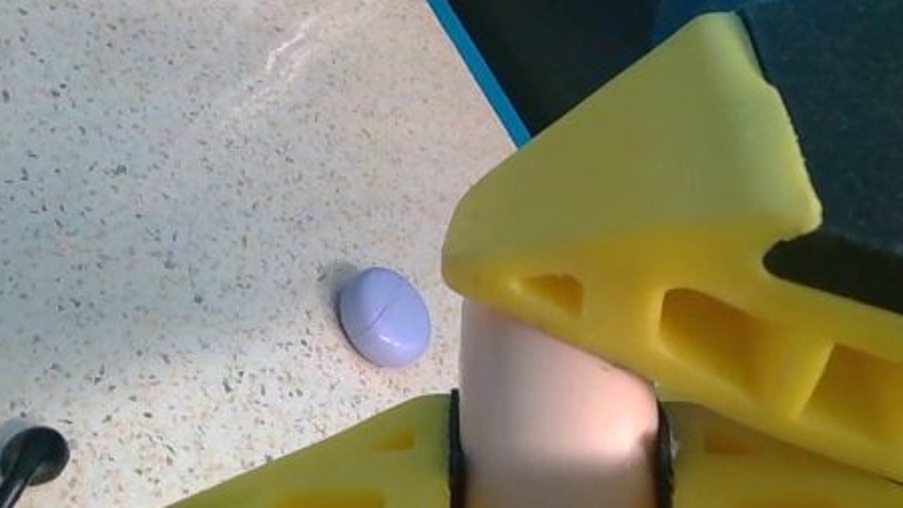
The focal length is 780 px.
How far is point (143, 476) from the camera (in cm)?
24.5
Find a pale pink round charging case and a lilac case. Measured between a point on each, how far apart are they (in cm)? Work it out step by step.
Pale pink round charging case: at (558, 460), depth ≈ 7.2 cm
Lilac case: at (384, 316), depth ≈ 35.9 cm
Offset across the image ≈ 8.9 cm
Depth offset = 35.9 - 7.2 = 28.7 cm
Distance = √(offset across the image² + depth offset²) = √(8.9² + 28.7²) = 30.0 cm
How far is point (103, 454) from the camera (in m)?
0.24
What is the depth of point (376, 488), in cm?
7.2
